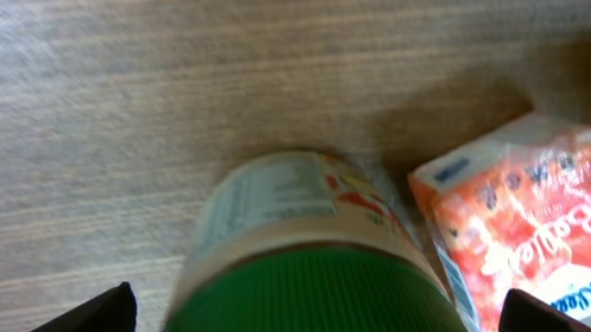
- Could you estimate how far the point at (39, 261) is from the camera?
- I'd say 13.7 centimetres.
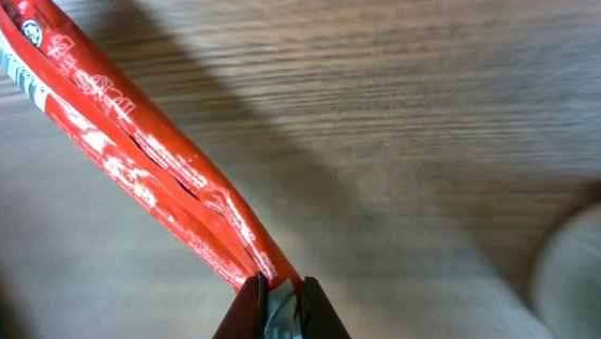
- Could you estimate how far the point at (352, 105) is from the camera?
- I'd say 11.9 centimetres.
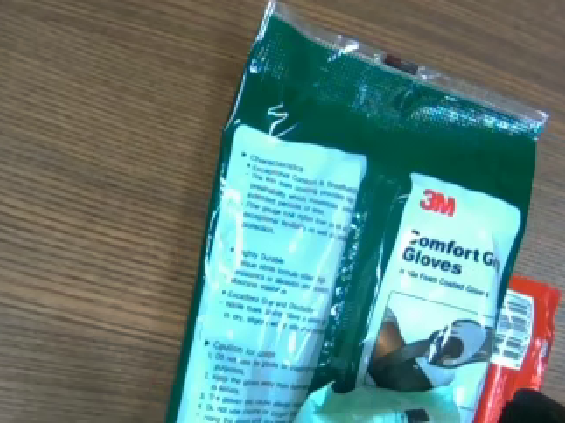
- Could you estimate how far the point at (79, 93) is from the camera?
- I'd say 19.1 centimetres.
